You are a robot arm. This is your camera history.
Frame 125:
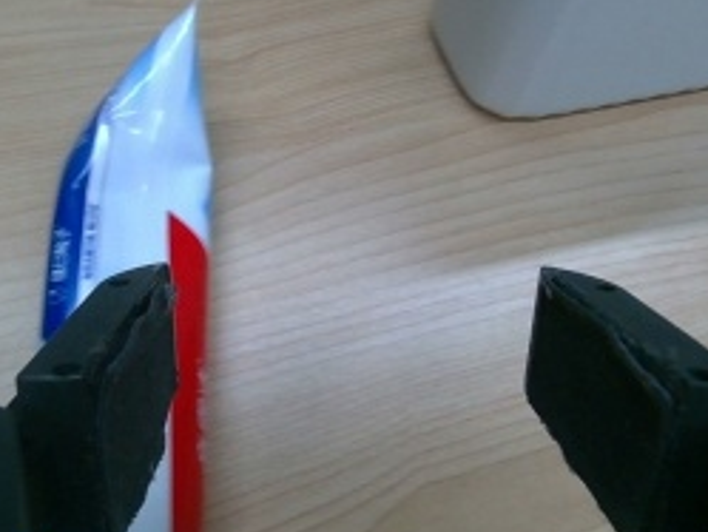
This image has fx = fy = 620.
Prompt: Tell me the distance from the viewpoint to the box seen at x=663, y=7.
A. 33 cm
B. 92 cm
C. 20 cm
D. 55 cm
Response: C

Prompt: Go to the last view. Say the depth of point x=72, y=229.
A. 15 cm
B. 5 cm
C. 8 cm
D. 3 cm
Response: A

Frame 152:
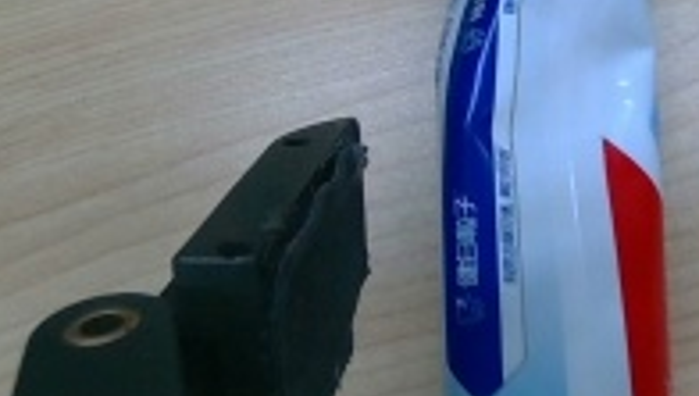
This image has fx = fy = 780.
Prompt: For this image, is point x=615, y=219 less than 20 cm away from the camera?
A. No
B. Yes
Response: B

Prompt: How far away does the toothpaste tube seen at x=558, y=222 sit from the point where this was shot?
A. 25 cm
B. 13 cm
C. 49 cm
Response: B

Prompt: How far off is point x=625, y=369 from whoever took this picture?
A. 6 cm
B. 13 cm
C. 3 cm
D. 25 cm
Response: B

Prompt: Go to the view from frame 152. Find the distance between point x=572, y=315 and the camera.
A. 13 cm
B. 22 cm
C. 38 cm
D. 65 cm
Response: A

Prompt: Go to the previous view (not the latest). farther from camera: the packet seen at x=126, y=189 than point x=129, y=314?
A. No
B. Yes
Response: B

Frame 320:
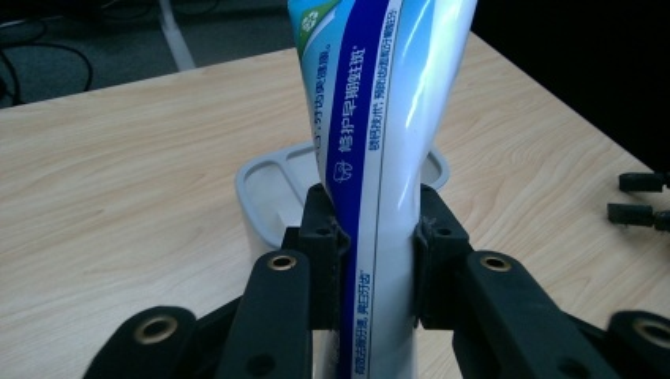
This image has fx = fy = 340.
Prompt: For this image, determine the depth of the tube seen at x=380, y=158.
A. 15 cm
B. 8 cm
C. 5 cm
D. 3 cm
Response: B

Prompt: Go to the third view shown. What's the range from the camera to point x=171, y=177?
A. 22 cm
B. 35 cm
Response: B

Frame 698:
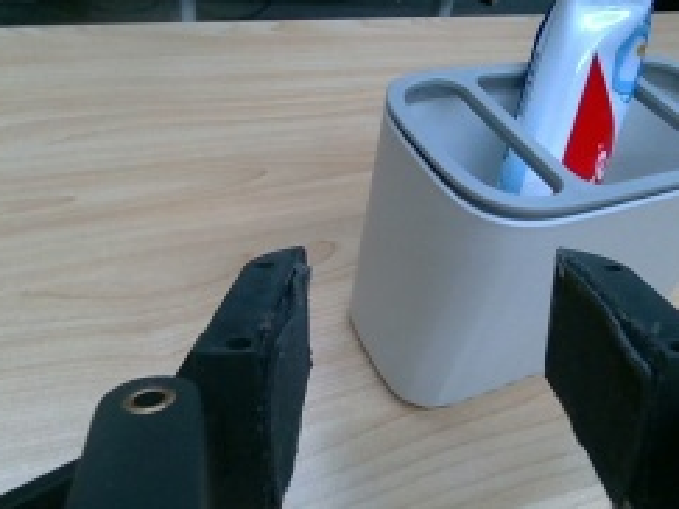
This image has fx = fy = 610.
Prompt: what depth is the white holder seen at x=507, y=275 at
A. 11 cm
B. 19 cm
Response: B

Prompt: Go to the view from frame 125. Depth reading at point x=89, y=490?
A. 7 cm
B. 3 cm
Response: A

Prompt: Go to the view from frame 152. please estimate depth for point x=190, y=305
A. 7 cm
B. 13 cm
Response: A

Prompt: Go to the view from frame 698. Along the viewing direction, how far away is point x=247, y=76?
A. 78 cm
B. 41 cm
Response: B

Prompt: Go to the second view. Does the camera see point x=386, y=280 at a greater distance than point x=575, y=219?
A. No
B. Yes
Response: B

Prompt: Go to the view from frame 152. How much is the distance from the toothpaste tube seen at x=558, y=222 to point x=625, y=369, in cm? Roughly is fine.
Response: 3 cm.

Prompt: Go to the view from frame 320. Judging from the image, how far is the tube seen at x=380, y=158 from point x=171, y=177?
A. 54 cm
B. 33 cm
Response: B

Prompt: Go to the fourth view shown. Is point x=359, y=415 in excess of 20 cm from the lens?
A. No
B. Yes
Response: B

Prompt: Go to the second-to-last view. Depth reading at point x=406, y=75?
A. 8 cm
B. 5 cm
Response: A

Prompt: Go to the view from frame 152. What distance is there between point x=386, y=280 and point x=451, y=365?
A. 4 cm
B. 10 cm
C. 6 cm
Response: A

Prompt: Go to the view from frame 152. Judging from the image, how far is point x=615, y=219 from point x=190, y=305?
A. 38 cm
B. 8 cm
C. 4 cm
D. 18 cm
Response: B

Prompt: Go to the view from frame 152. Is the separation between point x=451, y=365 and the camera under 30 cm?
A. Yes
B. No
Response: A

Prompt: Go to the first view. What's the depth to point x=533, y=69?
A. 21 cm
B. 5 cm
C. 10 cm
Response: A

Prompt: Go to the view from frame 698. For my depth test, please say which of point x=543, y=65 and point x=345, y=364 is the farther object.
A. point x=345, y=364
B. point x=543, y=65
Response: A

